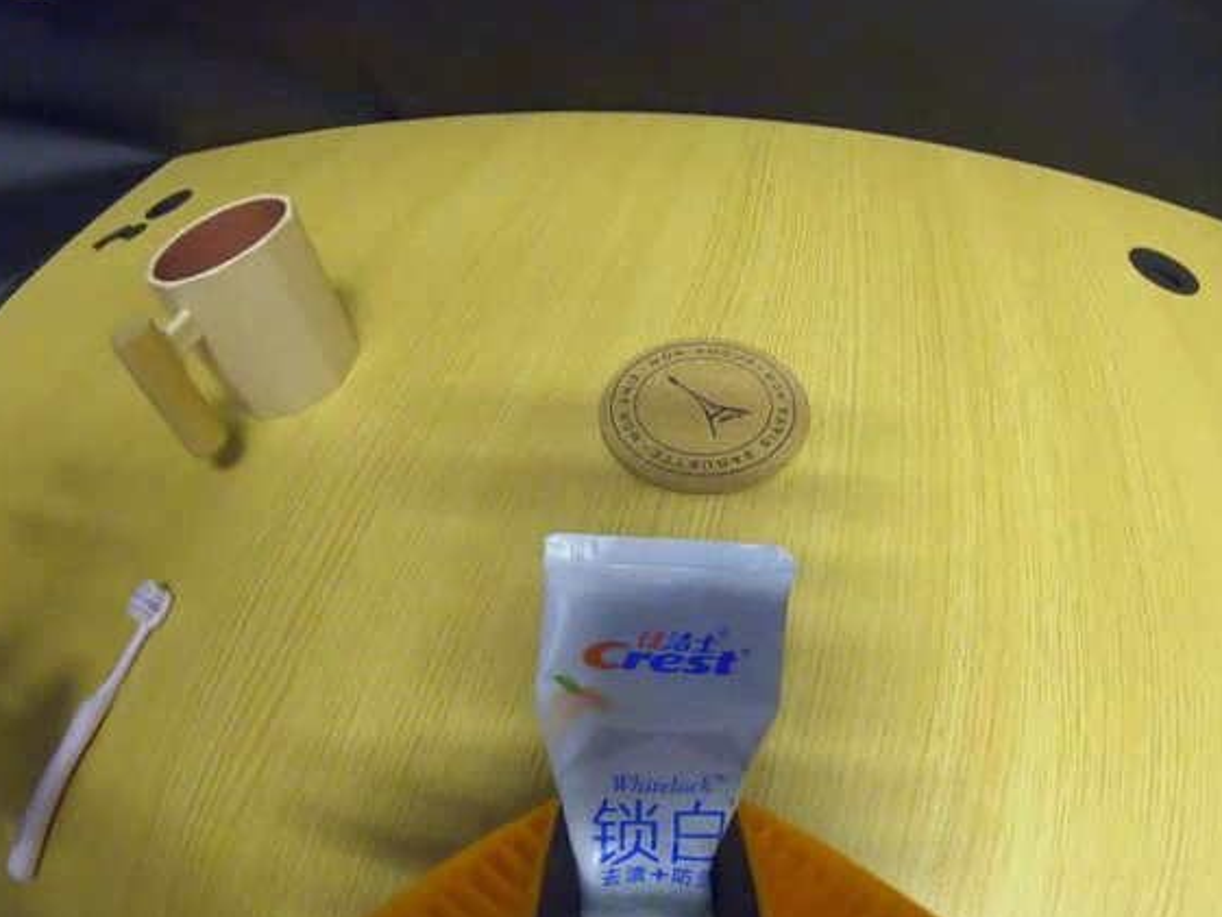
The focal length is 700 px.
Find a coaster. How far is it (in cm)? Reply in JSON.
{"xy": [709, 408], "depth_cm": 30.7}
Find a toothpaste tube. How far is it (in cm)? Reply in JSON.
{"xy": [621, 674], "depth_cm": 13.0}
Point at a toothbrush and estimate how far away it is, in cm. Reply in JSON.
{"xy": [147, 608], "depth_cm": 25.0}
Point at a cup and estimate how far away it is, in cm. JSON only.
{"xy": [253, 310], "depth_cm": 26.1}
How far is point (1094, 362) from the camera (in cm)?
31.3
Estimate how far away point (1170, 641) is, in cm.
22.2
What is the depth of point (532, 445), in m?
0.300
